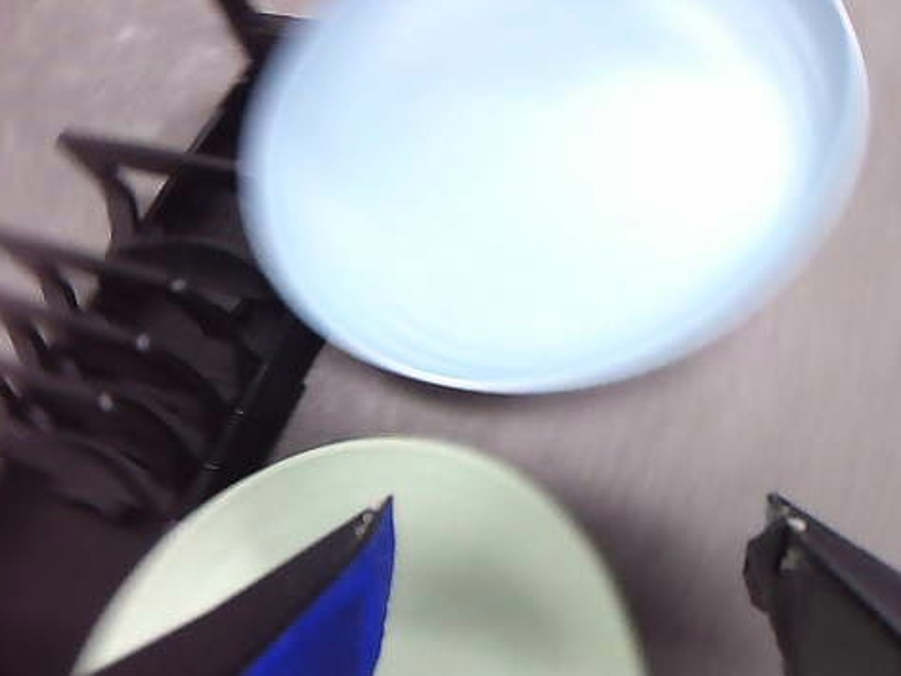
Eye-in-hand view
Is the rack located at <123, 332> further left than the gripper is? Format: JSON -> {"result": true}
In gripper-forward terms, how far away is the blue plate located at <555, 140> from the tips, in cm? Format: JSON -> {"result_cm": 23.5}
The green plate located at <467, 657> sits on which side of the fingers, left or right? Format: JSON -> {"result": "left"}
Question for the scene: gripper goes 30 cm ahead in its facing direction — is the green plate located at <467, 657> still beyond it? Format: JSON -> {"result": false}
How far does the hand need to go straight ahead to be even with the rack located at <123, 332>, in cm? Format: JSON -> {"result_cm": 17.2}
